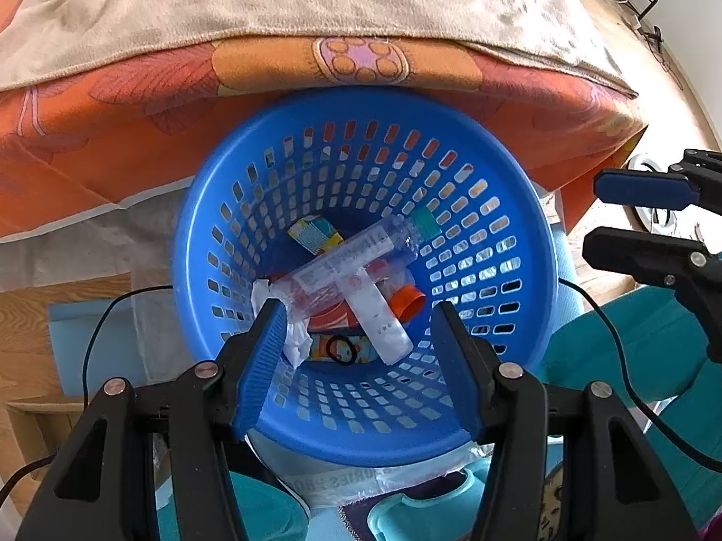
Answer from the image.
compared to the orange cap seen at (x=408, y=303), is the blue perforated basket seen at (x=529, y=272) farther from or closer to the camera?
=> Closer
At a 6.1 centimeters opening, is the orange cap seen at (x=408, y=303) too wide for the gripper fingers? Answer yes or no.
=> No
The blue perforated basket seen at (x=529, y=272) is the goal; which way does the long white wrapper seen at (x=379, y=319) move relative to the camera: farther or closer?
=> Closer
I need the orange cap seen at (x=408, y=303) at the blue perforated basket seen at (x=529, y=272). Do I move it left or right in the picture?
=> Right
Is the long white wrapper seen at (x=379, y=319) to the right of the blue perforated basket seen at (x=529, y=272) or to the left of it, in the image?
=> Left
